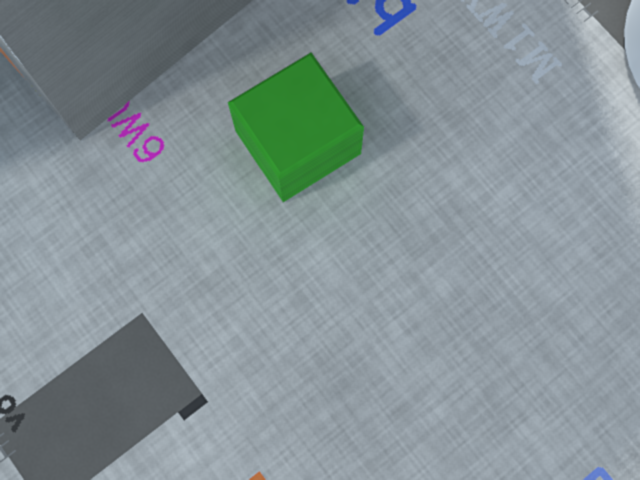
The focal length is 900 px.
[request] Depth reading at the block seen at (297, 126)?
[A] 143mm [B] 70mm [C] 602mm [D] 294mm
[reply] [D] 294mm
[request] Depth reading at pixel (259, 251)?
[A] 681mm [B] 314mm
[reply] [B] 314mm
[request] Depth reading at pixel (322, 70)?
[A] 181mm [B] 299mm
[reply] [B] 299mm
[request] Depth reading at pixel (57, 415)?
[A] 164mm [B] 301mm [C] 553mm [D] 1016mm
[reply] [B] 301mm
